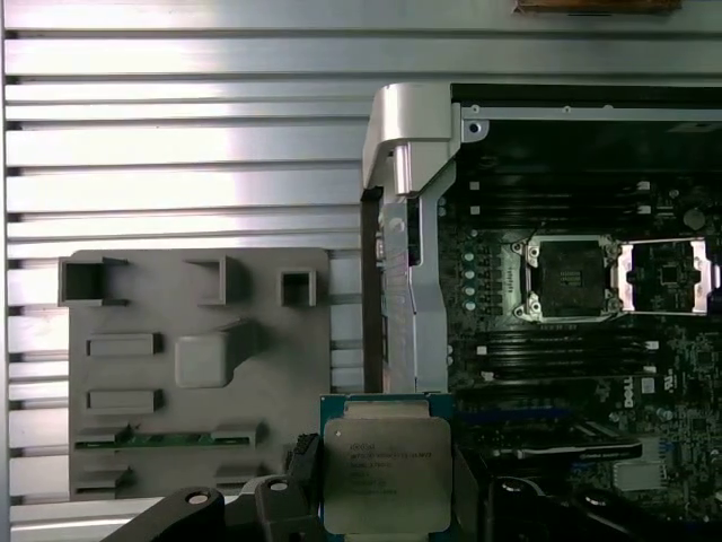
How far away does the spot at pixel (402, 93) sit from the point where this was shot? 22.9cm
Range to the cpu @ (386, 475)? 14.8cm
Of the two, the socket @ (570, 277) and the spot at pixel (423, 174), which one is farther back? The socket @ (570, 277)
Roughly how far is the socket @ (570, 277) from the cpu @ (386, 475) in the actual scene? 30.1cm
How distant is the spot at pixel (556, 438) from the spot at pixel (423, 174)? 22.4cm
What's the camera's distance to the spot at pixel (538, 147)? 29.7cm
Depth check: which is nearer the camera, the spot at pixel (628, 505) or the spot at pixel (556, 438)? The spot at pixel (628, 505)
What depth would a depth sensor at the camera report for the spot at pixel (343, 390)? 39.2cm
